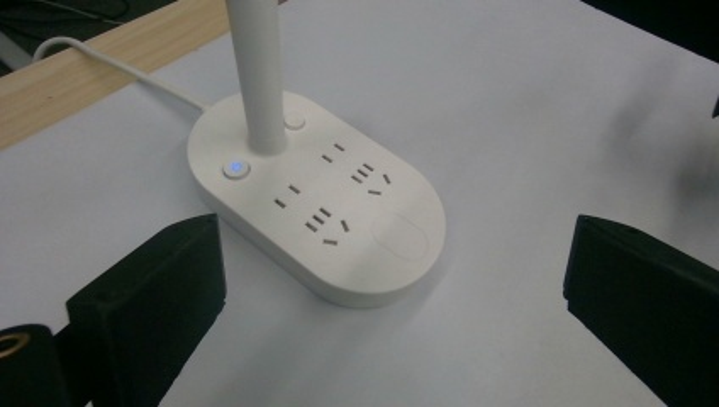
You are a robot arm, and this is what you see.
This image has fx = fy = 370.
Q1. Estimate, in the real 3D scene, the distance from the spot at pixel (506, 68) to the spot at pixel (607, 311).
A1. 0.337 m.

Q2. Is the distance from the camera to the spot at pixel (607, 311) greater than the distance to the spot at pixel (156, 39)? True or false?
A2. False.

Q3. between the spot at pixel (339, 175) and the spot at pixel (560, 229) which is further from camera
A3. The spot at pixel (560, 229).

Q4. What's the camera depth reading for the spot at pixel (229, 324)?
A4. 0.207 m.

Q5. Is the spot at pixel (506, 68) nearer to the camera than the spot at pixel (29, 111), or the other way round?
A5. The spot at pixel (29, 111).

